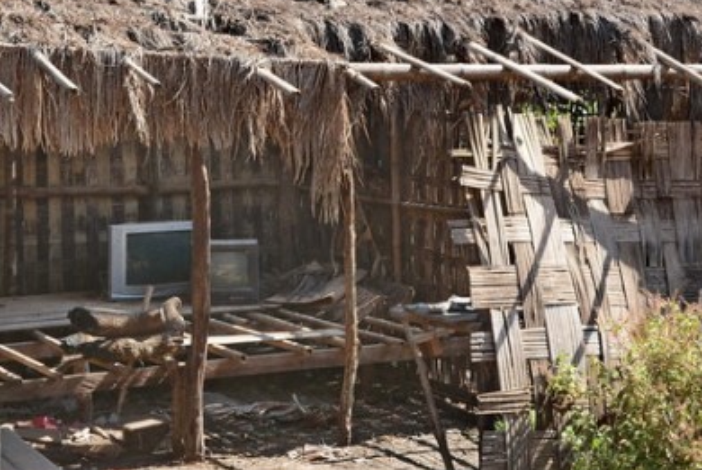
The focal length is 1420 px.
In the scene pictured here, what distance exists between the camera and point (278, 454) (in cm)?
921

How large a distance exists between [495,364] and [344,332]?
237cm

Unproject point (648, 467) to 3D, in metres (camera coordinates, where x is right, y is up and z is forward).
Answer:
(1.25, -0.97, 6.05)

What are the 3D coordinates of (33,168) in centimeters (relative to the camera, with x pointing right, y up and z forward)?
(-234, 49, 1037)

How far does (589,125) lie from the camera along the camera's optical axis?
296 inches

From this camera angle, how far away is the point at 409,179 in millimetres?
9948

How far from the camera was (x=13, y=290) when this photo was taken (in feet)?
33.9

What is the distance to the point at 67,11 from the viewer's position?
21.3 feet

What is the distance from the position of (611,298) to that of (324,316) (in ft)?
9.94

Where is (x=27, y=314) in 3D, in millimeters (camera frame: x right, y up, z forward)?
(-2170, -533, 9442)

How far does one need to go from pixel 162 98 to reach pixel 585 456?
2.44m

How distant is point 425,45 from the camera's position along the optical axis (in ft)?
25.2

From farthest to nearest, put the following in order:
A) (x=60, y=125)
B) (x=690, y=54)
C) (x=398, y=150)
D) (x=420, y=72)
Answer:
(x=398, y=150), (x=690, y=54), (x=420, y=72), (x=60, y=125)

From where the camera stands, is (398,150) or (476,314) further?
(398,150)

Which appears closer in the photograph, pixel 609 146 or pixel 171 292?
pixel 609 146

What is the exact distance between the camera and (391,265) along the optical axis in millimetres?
10202

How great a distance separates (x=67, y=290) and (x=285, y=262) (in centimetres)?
180

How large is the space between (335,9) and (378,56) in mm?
402

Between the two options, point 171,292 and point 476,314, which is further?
point 171,292

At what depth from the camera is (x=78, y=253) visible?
417 inches

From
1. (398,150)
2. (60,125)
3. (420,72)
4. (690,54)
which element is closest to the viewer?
(60,125)

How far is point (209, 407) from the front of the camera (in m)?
10.1

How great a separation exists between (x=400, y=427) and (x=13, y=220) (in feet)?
10.4
